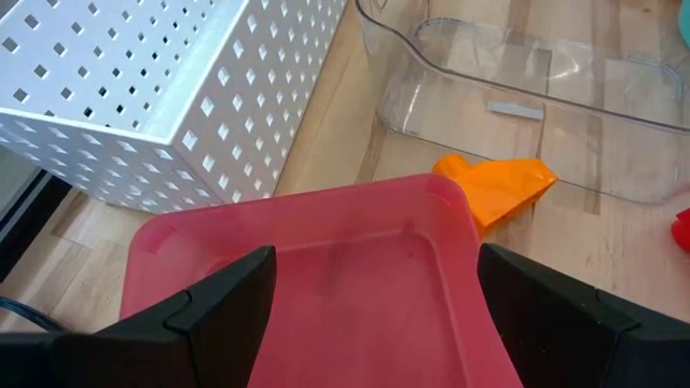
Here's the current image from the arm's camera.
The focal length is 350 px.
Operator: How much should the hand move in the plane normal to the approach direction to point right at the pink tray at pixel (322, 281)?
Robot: left by 2.8 cm; down by 8.1 cm
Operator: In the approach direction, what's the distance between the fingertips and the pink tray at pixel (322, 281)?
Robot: 10.9 cm
